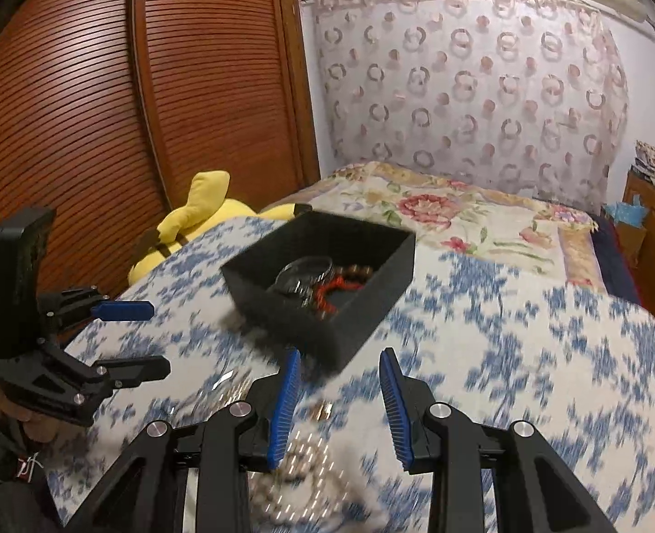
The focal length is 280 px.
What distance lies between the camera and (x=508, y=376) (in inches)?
6.63

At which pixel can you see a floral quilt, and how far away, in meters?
[456,224], 0.933 meters

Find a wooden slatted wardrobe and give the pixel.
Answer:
(112, 114)

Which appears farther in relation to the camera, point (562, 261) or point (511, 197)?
point (511, 197)

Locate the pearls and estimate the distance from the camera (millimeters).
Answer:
(296, 477), 138 millimeters

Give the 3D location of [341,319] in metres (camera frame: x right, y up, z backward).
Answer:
(0.009, -0.034, -0.177)

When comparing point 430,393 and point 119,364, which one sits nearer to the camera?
point 430,393

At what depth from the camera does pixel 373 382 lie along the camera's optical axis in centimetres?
19.0

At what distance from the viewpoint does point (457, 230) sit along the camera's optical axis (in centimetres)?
89.4

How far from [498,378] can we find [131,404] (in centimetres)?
31.2

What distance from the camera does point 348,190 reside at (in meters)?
1.219

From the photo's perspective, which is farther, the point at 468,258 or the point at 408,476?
the point at 468,258

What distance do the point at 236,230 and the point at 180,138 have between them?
2.051 feet

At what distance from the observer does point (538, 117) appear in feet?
4.179

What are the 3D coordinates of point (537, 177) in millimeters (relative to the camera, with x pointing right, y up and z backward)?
(1439, 651, -1496)

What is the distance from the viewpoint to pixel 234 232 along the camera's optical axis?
433 millimetres

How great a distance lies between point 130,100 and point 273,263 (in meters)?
0.844

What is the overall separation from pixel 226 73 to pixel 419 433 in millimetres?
1199

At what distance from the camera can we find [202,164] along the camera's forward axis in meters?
0.901

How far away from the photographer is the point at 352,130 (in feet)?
6.866
